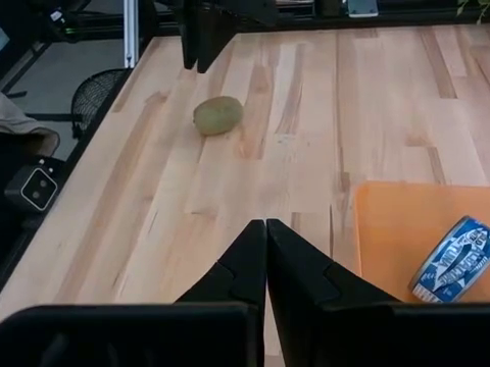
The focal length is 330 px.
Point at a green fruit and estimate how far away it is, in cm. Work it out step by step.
Pixel: (218, 115)
Endpoints: (193, 122), (243, 108)
Apparent size = sqrt((243 - 193)^2 + (122 - 108)^2) = 52 px
Real size: about 7.8 cm
Depth = focal length * real size / apparent size = 330 * 7.8 / 52 = 49.5 cm
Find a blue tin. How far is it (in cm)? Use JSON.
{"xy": [458, 258], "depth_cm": 24.8}
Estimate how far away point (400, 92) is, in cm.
48.9
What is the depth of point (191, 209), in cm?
41.0
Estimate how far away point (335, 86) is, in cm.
51.8
